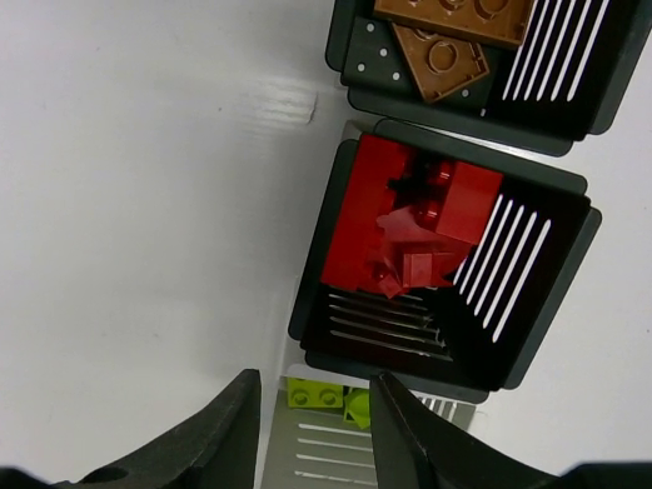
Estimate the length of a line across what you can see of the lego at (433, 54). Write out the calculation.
Actual span: about 2.6 cm
Edge pixels: (409, 66), (463, 41)
Apparent span = sqrt((463 - 409)^2 + (66 - 41)^2) = 60 px
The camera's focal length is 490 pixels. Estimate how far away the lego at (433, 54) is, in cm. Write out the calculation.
Distance = focal length * actual span / apparent span = 490 * 2.6 / 60 = 21.2 cm
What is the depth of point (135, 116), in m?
0.239
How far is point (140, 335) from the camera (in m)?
0.286
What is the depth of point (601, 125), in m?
0.142
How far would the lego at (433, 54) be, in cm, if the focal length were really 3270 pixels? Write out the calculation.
Distance = focal length * actual span / apparent span = 3270 * 2.6 / 60 = 141.7 cm
